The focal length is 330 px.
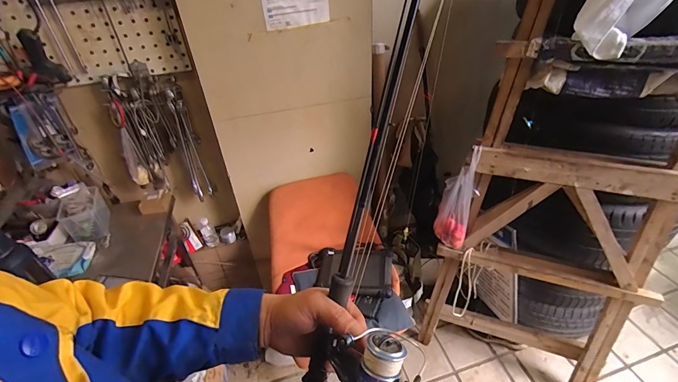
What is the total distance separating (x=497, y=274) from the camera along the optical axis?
1368mm

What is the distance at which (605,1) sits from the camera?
0.763 meters

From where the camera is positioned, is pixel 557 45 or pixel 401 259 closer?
pixel 557 45

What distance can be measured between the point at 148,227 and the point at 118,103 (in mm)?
448

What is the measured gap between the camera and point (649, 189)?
2.941 feet

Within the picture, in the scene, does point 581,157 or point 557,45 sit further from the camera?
point 581,157

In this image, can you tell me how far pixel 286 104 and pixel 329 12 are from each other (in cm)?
34.9

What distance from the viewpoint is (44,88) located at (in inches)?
42.20

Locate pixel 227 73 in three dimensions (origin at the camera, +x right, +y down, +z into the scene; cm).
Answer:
(-37.7, -39.8, 110.9)

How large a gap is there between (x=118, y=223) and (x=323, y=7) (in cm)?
102.7

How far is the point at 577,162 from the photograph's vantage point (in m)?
0.936

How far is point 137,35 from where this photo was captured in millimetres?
1114

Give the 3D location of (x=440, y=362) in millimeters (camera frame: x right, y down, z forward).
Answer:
(462, 780, 1488)

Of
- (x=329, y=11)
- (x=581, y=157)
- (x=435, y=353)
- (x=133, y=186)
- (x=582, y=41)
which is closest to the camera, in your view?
(x=582, y=41)

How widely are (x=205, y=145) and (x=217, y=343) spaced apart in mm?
1076

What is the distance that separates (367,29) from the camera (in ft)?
3.708

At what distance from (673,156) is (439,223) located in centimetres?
66.0

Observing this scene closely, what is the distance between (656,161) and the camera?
939 mm

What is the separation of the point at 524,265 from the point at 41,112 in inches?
66.21

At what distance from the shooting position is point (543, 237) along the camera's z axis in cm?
122.1

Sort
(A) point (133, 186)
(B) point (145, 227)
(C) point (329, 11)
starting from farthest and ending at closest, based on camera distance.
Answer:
(A) point (133, 186) > (B) point (145, 227) > (C) point (329, 11)

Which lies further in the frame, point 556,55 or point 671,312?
point 671,312

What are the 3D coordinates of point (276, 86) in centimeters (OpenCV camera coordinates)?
(-22.6, -37.8, 117.8)
